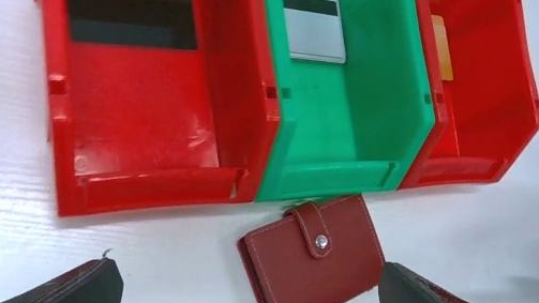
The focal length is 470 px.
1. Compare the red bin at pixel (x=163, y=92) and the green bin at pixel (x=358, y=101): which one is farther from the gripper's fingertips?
green bin
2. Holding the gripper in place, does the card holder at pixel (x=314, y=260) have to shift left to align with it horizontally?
Yes
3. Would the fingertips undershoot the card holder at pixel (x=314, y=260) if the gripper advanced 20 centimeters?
No
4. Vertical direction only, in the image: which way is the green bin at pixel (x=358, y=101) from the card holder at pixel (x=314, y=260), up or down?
up
